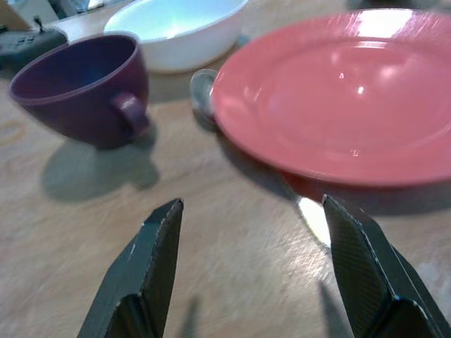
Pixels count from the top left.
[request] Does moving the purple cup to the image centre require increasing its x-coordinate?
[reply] yes
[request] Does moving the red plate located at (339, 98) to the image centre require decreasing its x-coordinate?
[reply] yes
